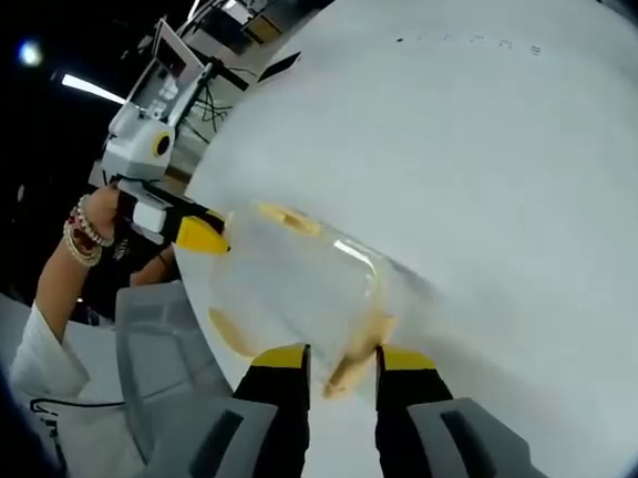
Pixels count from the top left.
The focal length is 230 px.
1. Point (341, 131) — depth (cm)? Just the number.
26.8
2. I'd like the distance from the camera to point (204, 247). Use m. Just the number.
0.188
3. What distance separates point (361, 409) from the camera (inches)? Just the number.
6.4
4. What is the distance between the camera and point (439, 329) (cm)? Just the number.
14.8
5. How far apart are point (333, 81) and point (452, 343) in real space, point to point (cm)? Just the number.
38.5
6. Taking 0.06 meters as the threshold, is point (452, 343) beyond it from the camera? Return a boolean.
true
